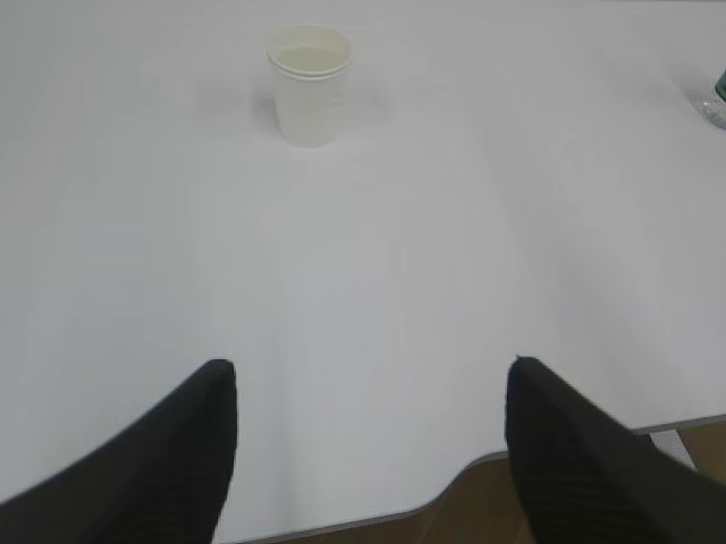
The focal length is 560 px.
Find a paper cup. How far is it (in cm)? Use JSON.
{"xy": [309, 85], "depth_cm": 47.4}
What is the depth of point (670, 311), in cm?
44.3
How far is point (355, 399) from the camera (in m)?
0.374
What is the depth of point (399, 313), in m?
0.419
